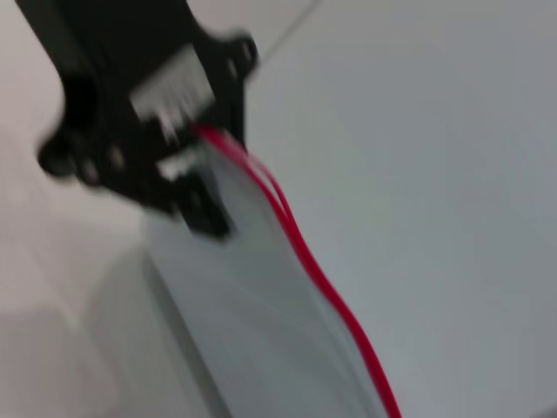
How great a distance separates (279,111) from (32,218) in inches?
10.21

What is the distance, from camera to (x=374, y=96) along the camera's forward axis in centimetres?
46.8

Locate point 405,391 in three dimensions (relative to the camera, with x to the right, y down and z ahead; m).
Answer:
(0.087, 0.131, 0.385)

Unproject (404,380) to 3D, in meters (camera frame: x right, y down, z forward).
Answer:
(0.087, 0.125, 0.387)

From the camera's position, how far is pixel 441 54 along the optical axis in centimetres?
43.4

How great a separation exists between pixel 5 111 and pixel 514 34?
38.9 centimetres

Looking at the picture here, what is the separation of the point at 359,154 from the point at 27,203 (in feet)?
0.878

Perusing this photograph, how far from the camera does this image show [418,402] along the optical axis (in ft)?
1.239

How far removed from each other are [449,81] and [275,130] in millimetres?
181

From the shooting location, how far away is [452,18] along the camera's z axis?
434mm

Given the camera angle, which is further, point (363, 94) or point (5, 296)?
point (363, 94)

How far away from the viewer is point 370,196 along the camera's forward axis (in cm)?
44.8

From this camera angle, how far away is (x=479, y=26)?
0.417 m

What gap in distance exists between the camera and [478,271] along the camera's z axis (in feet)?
1.218

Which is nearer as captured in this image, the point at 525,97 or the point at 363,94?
the point at 525,97

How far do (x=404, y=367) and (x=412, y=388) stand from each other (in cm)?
1.5

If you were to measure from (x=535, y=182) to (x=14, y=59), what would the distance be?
411 millimetres

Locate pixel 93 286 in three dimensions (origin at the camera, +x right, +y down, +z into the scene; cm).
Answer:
(-13.6, 5.5, 37.9)

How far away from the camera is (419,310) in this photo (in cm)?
39.5

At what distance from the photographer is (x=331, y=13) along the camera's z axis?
1.708 feet
